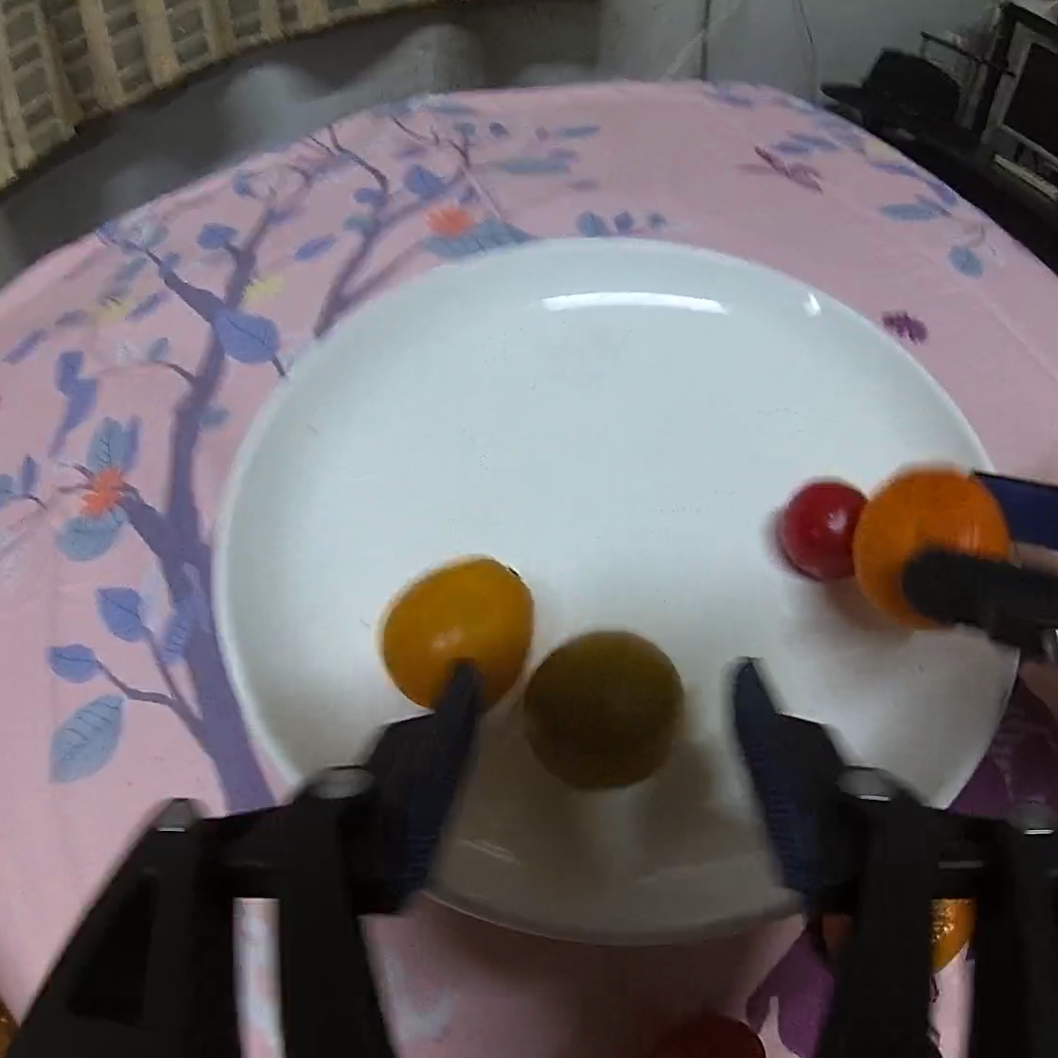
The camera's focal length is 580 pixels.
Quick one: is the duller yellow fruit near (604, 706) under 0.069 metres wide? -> Yes.
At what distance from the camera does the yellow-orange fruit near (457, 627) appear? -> Roughly 0.132 metres from the viewpoint.
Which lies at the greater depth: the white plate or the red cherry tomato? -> The white plate lies farther out.
